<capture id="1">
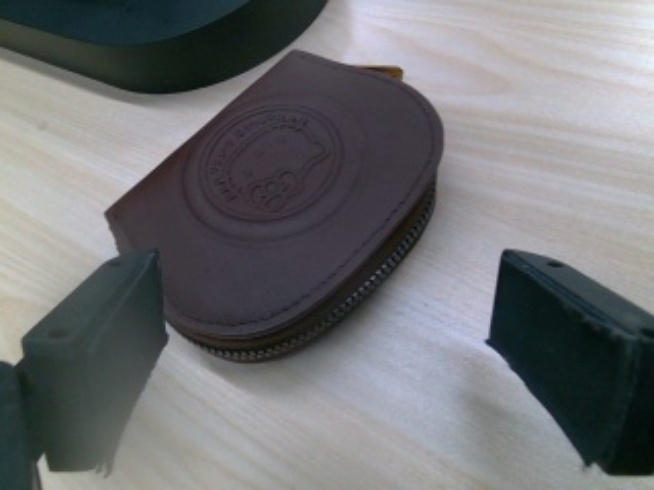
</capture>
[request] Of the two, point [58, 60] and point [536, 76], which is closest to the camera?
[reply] Point [536, 76] is nearer.
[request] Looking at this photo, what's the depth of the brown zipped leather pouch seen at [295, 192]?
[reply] 13.9 centimetres or so.
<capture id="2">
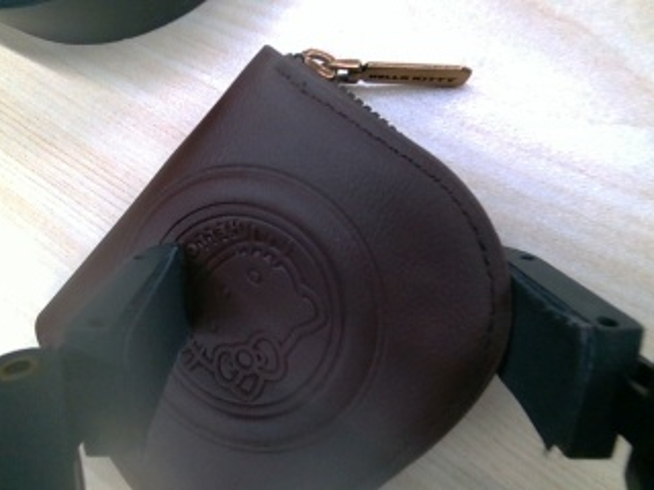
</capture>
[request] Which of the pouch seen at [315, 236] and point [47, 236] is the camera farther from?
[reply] Point [47, 236] is farther.
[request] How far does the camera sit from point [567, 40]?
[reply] Looks like 10.4 centimetres.
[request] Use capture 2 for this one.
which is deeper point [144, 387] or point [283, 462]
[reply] Looks like point [283, 462].
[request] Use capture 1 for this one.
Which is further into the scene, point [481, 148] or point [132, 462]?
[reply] Point [481, 148] sits farther back.
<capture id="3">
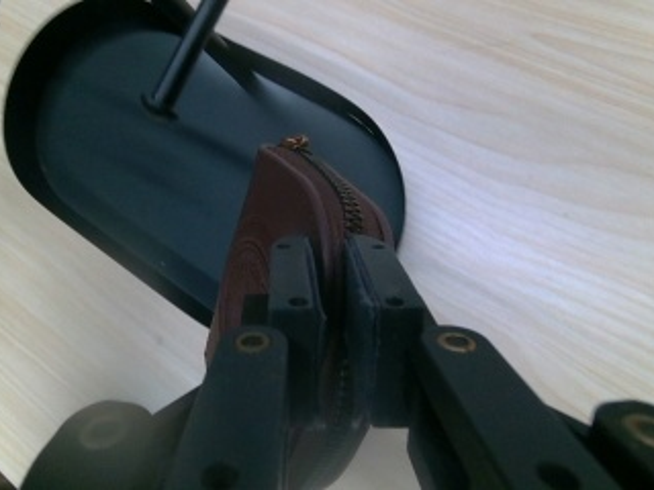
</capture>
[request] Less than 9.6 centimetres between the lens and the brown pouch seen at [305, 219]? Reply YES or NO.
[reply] NO
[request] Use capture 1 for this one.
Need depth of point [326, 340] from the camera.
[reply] About 14.3 centimetres.
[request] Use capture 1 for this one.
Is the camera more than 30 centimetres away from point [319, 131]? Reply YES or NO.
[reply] NO
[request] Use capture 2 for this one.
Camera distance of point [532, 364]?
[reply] About 7.8 centimetres.
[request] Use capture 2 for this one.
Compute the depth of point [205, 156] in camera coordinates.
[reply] Roughly 9.8 centimetres.
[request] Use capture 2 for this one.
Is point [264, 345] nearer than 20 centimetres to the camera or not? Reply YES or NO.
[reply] YES
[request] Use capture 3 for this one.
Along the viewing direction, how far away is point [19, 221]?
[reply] 31.5 centimetres or so.
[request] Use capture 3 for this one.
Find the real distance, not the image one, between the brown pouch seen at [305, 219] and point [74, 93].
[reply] They're about 28.7 centimetres apart.
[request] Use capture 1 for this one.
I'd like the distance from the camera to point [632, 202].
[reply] About 14.8 centimetres from the camera.
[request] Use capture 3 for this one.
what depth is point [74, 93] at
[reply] Estimated at 31.8 centimetres.
